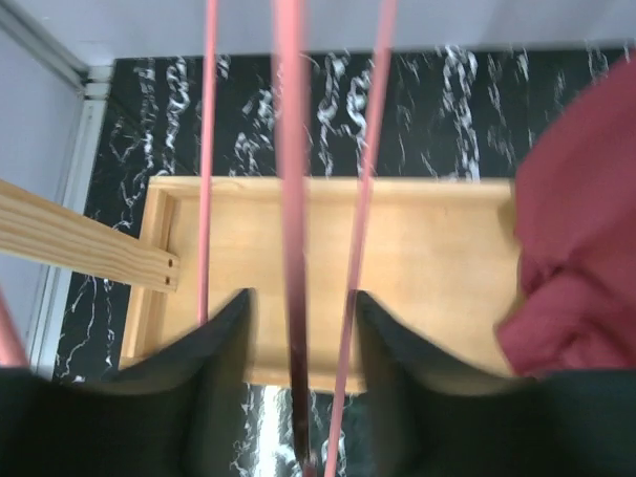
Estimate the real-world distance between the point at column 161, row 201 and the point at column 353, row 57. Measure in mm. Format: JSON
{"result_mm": 326}

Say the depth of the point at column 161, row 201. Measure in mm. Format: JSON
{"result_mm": 510}

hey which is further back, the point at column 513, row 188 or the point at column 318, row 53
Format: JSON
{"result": "point at column 318, row 53"}

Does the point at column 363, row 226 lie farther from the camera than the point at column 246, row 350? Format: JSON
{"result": true}

